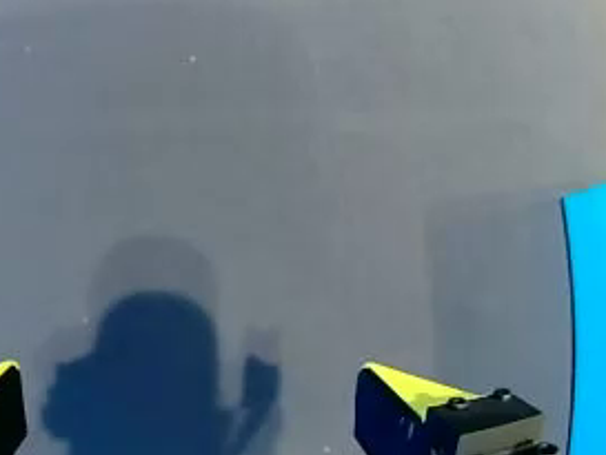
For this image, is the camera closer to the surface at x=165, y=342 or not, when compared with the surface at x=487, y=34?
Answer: yes
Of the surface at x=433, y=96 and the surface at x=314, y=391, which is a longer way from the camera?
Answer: surface at x=433, y=96
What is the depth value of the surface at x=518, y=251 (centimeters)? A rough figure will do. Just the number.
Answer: 33
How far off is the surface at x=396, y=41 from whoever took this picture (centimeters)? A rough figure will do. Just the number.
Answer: 32
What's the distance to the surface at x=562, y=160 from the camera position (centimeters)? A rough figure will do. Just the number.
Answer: 36
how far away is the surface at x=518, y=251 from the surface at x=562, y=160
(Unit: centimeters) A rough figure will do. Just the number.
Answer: 10
